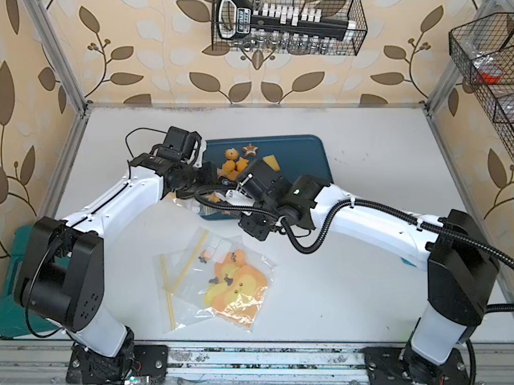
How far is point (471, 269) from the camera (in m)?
0.483
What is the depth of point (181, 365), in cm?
76.3
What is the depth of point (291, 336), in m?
0.793
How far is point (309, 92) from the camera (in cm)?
121.7
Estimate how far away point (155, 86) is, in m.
1.213
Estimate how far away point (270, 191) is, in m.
0.648
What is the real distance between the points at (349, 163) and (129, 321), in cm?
71.7
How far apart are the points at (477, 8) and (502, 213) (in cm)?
54.8
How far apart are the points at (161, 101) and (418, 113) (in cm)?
85.9
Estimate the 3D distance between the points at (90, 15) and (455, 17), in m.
1.004
